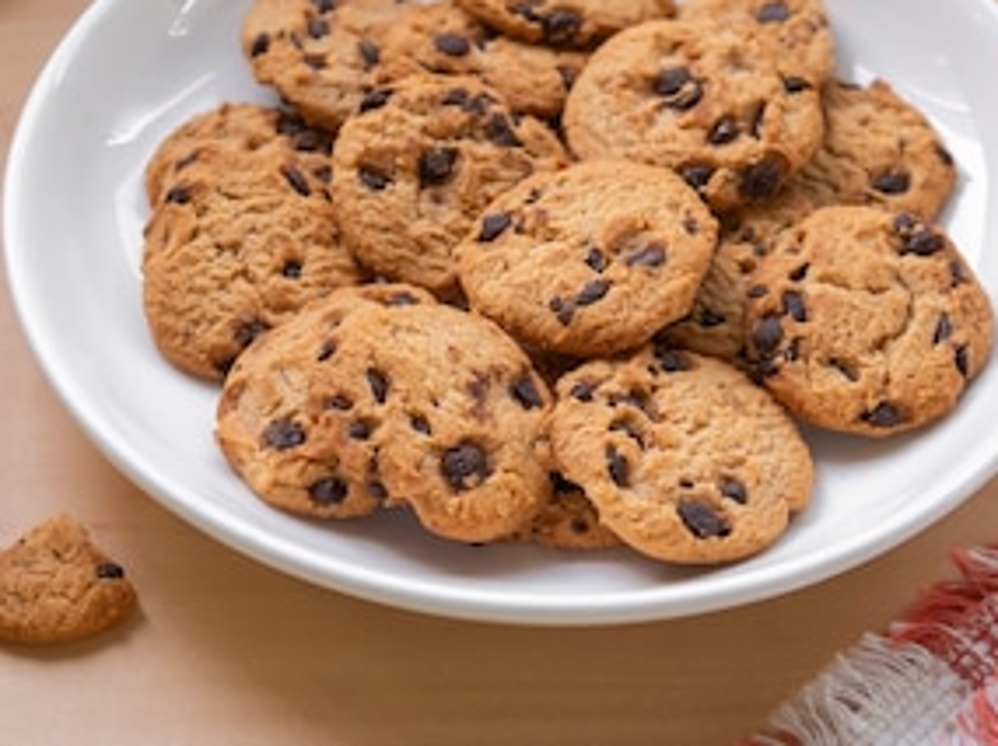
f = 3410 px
- Camera-to-pile of cookies range?
A: 121cm
B: 59cm
- B
- Let me know the depth of pixel (849, 443).
A: 585cm
B: 59cm
C: 127cm
D: 273cm
- B
- Depth estimate for pixel (548, 274), please.
A: 41cm
B: 59cm
- B
